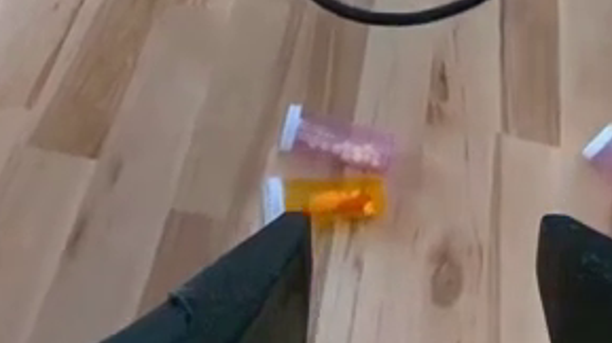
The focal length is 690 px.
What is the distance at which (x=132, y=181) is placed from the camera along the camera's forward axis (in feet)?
1.250

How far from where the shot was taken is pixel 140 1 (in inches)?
17.11

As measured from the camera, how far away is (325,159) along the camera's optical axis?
15.72 inches

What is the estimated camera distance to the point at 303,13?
44.5cm

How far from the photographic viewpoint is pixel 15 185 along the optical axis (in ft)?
1.225

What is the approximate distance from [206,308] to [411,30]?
39.8cm

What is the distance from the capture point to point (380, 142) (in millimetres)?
408

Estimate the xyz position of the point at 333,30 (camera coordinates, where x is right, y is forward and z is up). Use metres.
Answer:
(0.019, 0.441, 0.092)

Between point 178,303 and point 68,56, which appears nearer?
point 178,303

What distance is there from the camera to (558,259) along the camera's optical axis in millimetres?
95

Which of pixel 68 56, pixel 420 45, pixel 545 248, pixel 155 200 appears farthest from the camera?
pixel 420 45

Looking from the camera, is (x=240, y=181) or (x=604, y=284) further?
(x=240, y=181)

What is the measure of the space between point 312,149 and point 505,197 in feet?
0.386

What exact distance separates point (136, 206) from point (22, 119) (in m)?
0.082

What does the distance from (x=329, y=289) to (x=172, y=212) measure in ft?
0.303

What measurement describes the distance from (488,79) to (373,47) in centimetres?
7.8

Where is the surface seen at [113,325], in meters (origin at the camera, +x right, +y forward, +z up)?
(-0.092, 0.348, -0.074)

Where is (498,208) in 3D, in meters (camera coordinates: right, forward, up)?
(0.114, 0.397, -0.022)

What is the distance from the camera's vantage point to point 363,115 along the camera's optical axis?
1.364 feet

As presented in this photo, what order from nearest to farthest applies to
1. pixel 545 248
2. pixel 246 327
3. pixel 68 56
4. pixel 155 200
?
1. pixel 246 327
2. pixel 545 248
3. pixel 155 200
4. pixel 68 56

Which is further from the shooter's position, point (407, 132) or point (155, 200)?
point (407, 132)

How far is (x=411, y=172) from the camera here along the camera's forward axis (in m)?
0.402

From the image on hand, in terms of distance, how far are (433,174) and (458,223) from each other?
3.3 centimetres
